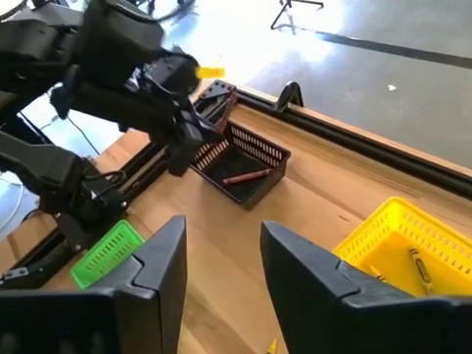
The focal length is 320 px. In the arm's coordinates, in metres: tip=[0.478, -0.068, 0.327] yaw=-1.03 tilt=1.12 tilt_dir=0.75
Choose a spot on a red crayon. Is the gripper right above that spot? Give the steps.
Red crayon: pixel (242, 178)
Where the gripper would land: below the image
Gap right in the image ≈ -0.065 m
Gap up in the image ≈ 0.292 m
Image right, in the arm's axes = (cos(yaw), sin(yaw)) = (cos(-1.03), sin(-1.03)) = (0.515, -0.857)
Image up, in the arm's axes = (-sin(yaw), cos(yaw)) = (0.857, 0.515)
Move = gap right * image right + gap up * image up = -0.065 * (0.515, -0.857) + 0.292 * (0.857, 0.515) = (0.217, 0.206) m
Goal = tip + move = (0.478, -0.068) + (0.217, 0.206) = (0.695, 0.138) m
Length of the move = sqrt(0.217^2 + 0.206^2) = 0.299 m
Lined up (within 0.02 m)? 0.299 >= 0.02, so no
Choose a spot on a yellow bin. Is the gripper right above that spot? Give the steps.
Yellow bin: pixel (412, 258)
Where the gripper would land: below the image
Gap right in the image ≈ 0.126 m
Gap up in the image ≈ 0.118 m
Image right, in the arm's axes = (cos(yaw), sin(yaw)) = (cos(-1.03), sin(-1.03)) = (0.515, -0.857)
Image up, in the arm's axes = (-sin(yaw), cos(yaw)) = (0.857, 0.515)
Move = gap right * image right + gap up * image up = 0.126 * (0.515, -0.857) + 0.118 * (0.857, 0.515) = (0.166, -0.047) m
Goal = tip + move = (0.478, -0.068) + (0.166, -0.047) = (0.644, -0.115) m
Length of the move = sqrt(0.166^2 + (-0.047)^2) = 0.173 m
Lined up (within 0.02 m)? 0.173 >= 0.02, so no
